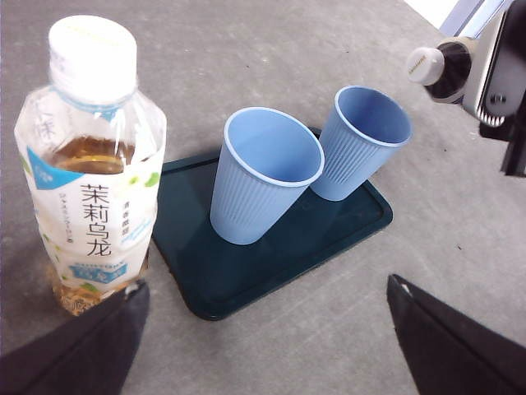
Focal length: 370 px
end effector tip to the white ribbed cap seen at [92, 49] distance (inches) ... 4
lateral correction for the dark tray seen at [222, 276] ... left
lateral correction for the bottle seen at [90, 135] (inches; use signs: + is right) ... -3
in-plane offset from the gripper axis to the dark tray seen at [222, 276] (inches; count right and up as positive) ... [-2, -4]
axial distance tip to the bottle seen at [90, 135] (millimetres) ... 46
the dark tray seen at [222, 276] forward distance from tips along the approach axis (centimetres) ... 18
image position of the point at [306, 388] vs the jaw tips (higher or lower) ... lower
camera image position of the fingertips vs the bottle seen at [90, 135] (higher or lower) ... lower
